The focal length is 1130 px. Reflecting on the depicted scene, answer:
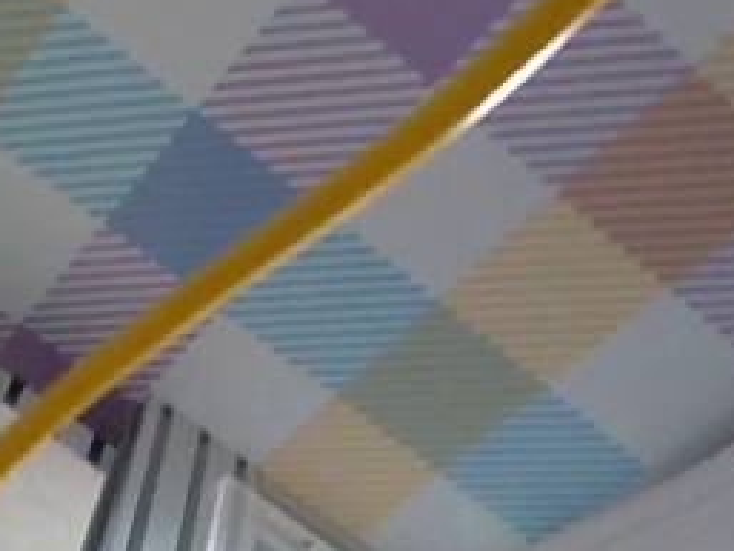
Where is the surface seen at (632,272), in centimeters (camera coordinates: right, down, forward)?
(14.3, 0.0, 66.0)

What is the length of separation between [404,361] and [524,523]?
14.6cm

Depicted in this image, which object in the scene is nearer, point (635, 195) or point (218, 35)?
point (218, 35)

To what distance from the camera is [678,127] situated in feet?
2.043

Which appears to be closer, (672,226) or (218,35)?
(218,35)

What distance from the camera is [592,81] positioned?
60.9cm

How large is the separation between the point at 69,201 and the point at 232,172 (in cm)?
9.5

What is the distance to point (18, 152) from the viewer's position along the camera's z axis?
0.614m

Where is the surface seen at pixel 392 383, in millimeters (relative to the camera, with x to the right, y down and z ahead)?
(14, 66, 690)

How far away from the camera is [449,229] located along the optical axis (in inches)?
25.39

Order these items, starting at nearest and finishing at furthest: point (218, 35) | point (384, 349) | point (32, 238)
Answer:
1. point (218, 35)
2. point (32, 238)
3. point (384, 349)

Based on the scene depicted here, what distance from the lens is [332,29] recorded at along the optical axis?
59.1 centimetres

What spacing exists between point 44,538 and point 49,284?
177 millimetres

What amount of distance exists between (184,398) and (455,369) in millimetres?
165

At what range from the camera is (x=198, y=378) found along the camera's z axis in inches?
26.96

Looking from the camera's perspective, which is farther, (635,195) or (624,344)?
(624,344)

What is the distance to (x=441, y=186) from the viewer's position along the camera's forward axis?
2.076 feet

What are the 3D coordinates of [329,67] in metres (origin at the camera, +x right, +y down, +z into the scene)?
(-0.021, -0.107, 0.599)

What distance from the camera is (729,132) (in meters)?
0.625

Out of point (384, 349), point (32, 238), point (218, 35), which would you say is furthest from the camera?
point (384, 349)

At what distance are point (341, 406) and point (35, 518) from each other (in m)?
0.223

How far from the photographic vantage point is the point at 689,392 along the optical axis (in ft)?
2.287

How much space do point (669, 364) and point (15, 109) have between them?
15.72 inches
